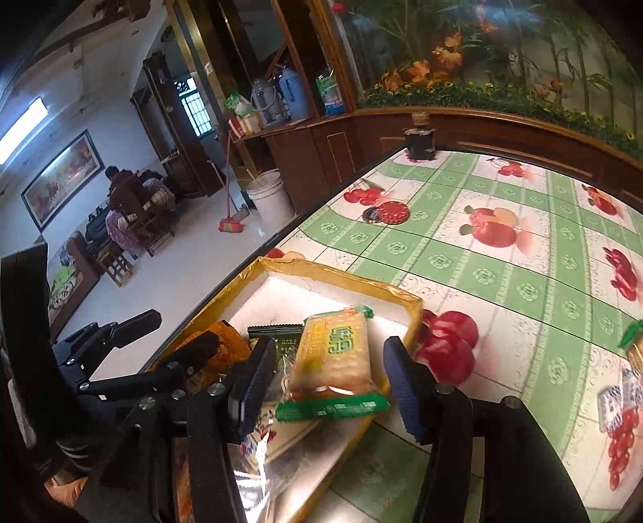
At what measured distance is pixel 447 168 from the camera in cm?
37.1

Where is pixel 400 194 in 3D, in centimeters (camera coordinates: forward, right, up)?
(34.4, 10.8, 12.3)

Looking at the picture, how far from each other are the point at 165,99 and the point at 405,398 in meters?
3.939

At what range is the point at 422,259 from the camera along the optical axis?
24.3 centimetres

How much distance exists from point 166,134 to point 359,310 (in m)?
4.779

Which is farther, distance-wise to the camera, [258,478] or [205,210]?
[205,210]

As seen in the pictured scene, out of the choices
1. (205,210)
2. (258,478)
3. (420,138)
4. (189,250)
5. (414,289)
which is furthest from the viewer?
(205,210)

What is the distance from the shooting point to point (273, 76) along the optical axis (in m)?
1.209

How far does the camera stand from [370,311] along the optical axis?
20.4cm

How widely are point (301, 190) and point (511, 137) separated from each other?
1302 mm

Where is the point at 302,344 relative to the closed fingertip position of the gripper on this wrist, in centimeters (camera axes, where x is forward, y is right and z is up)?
(4.1, -2.0, -1.1)

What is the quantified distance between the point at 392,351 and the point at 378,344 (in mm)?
87

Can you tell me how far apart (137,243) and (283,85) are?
2.578 meters

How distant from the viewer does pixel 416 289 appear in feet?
0.720

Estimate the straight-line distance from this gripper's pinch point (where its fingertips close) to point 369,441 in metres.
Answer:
0.081

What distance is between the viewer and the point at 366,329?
0.559ft

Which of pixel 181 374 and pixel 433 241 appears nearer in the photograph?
pixel 181 374

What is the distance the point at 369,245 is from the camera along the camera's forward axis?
281 millimetres

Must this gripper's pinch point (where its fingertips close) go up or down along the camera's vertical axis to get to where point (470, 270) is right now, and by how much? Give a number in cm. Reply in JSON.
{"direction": "up", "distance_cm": 4.3}

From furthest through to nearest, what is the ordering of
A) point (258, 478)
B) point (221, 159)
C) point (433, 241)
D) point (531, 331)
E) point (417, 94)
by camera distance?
point (221, 159), point (417, 94), point (433, 241), point (531, 331), point (258, 478)

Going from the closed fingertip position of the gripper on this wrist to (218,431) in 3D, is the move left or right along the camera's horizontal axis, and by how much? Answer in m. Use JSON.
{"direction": "left", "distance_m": 0.033}

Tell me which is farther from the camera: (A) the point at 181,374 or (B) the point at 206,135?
(B) the point at 206,135

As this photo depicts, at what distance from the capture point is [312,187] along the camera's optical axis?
150.1 centimetres

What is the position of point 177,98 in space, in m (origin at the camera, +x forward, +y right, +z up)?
(2.291, -2.099, 2.497)

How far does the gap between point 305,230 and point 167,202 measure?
3.148 m

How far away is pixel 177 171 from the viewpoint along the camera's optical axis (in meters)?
3.167

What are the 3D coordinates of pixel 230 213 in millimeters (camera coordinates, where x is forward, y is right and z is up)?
(2271, -965, 638)
